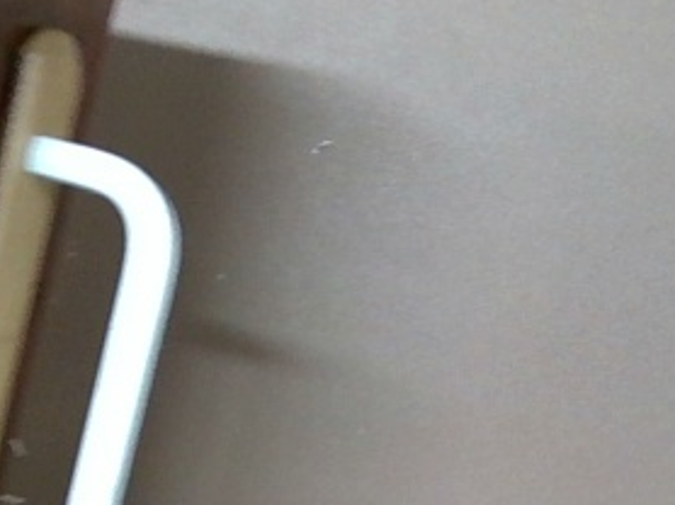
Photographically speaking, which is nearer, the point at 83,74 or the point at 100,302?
the point at 83,74

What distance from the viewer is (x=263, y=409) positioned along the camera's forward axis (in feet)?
1.059

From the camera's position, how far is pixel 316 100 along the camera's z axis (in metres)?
0.332

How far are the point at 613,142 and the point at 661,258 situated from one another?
0.135ft

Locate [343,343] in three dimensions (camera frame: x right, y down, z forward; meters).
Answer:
(0.002, 0.032, 0.323)

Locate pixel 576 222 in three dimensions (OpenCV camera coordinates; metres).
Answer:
(0.078, -0.009, 0.322)

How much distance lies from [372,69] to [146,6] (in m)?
0.083

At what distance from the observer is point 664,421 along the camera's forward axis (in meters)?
0.314

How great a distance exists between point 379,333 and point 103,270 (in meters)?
0.100

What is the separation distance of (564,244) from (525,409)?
0.056 m

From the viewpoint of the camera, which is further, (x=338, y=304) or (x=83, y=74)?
(x=338, y=304)

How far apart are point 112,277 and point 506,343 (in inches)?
5.42

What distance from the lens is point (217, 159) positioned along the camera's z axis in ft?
1.089

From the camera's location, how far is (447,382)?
0.320 meters

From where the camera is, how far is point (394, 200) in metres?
0.327

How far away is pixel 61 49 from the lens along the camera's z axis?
0.179m

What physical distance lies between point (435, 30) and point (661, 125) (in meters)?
0.080

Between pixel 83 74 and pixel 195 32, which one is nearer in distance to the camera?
pixel 83 74

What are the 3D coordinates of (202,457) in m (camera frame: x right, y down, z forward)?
(-0.047, 0.072, 0.322)

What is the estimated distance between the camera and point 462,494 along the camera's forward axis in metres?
0.316

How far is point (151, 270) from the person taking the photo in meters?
0.179
